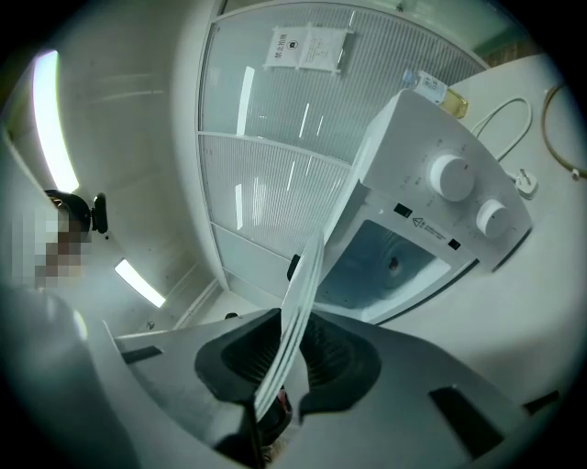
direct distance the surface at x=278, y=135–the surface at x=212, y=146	0.674 metres.
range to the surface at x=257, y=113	0.725 metres.
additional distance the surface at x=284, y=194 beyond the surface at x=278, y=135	0.270 metres.
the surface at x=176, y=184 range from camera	1.477 metres.
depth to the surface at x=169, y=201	1.752 metres.
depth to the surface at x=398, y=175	0.099 metres.
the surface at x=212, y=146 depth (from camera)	0.991 metres.
